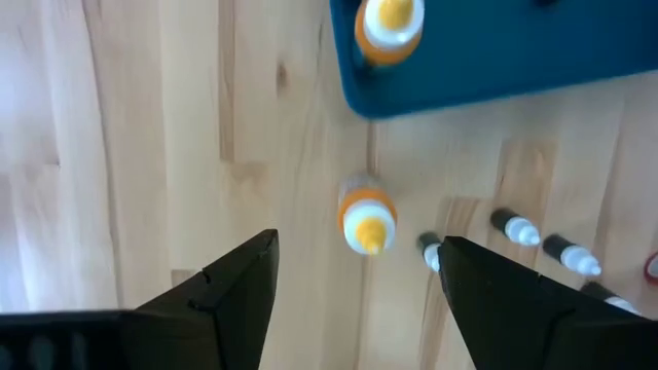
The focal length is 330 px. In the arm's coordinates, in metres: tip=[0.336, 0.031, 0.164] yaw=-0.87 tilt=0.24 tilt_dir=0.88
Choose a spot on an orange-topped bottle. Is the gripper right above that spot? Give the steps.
Orange-topped bottle: at (366, 215)
Going straight down, the gripper lands at: (357, 210)
Gap right in the picture ≈ 0.004 m
Gap up in the picture ≈ -0.001 m
Picture right, in the arm's axes = (cos(yaw), sin(yaw)) = (cos(-0.87), sin(-0.87)) = (0.645, -0.764)
Picture up, in the arm's axes = (-sin(yaw), cos(yaw)) = (0.764, 0.645)
Move = gap right × picture right + gap up × picture up = 0.004 × (0.645, -0.764) + (-0.001) × (0.764, 0.645) = (0.002, -0.004) m
Goal = tip + move = (0.336, 0.031) + (0.002, -0.004) = (0.338, 0.027) m
Length of the move = √(0.002² + (-0.004)²) = 0.004 m
Lined up (within 0.02 m)? 0.004 < 0.02, so yes
